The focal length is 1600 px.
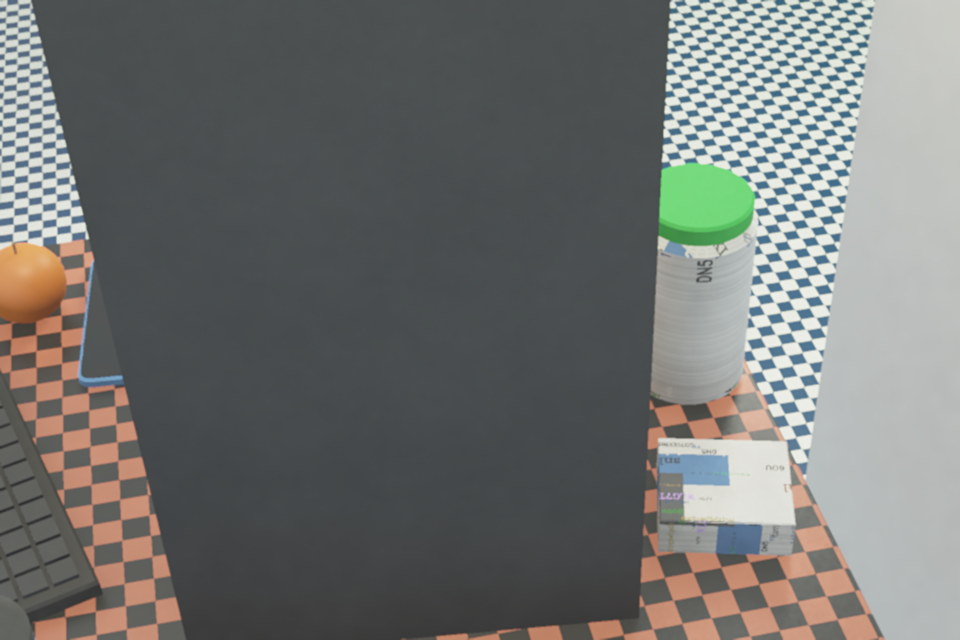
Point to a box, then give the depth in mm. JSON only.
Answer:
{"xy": [724, 497], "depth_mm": 988}

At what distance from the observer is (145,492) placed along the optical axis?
104.8cm

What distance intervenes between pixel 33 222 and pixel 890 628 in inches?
62.78

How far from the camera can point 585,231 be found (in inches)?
30.01

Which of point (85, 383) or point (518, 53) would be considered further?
point (85, 383)

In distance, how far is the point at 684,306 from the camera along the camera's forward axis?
103.0 centimetres

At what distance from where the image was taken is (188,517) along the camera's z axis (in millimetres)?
866

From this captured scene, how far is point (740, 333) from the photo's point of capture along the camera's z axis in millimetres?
1064

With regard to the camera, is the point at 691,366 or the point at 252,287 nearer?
the point at 252,287

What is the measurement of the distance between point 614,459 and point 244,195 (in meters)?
0.26

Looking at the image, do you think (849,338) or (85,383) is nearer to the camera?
(85,383)

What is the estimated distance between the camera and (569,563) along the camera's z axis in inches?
36.16

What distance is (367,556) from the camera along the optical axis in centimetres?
90.0

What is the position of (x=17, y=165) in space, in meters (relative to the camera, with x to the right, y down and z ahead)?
(-0.771, -0.258, 2.671)

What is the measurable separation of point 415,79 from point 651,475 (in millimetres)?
426

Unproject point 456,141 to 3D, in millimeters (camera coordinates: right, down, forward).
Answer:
(-11, -81, 722)

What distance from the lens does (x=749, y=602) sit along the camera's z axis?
96.3 centimetres

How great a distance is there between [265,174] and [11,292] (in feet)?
1.59
